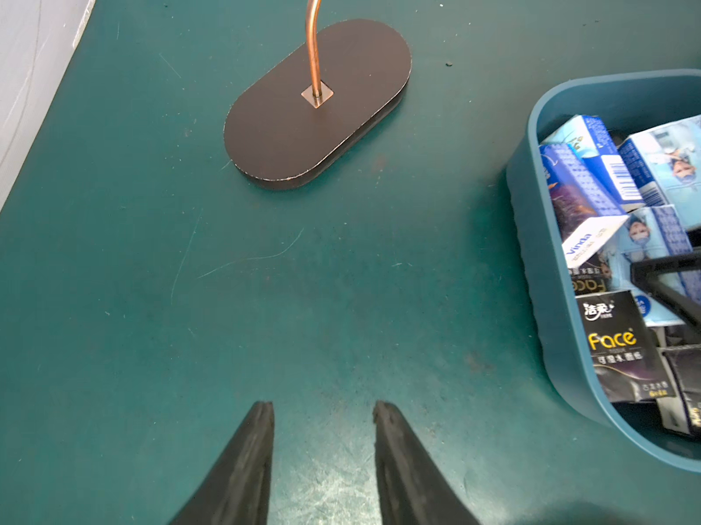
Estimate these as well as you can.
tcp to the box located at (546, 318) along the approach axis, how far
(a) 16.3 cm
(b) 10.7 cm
b
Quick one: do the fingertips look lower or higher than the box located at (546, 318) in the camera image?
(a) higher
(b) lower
b
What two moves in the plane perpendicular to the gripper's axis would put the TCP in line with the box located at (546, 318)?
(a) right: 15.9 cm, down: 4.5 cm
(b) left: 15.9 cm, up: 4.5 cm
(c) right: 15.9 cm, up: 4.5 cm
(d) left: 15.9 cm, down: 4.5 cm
a
